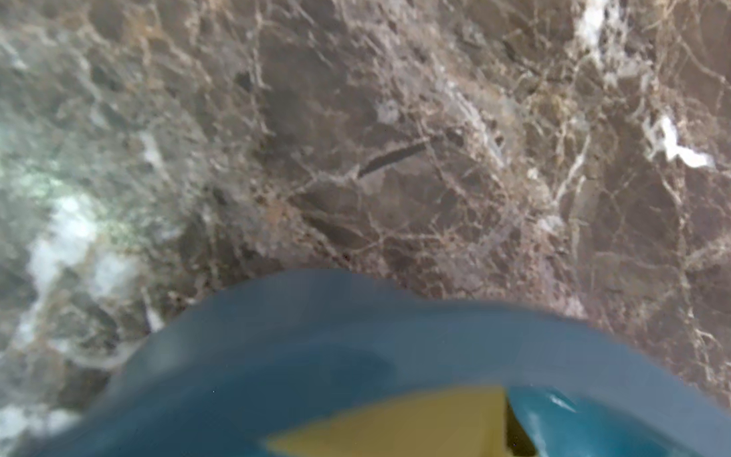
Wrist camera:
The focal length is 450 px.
Question: Is the spot at pixel <713, 172> located more distant from the camera compared to the spot at pixel <110, 358>? (Y/N)
Answer: Y.

Question: The spot at pixel <496, 31> is how far from the camera?
Answer: Roughly 4.0 inches.

Question: Need depth of the spot at pixel <542, 123> from the camera.
Answer: Roughly 4.2 inches.

